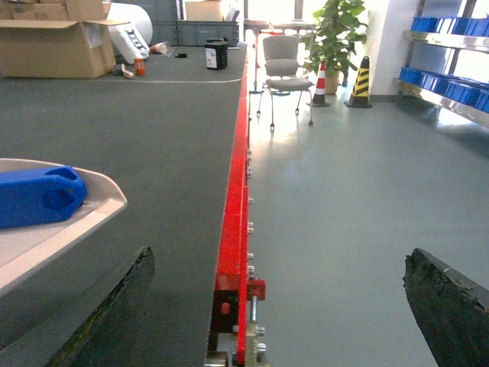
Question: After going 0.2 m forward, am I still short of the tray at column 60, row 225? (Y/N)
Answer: N.

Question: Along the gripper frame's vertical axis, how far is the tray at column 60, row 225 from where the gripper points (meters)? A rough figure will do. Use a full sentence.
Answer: The up/down move of the end effector in its own frame that lines it up with the tray at column 60, row 225 is 0.10 m down.

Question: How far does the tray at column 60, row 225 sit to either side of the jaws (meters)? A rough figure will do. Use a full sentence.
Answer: Centering the tool tip on the tray at column 60, row 225 calls for a sideways translation of 0.19 m left.

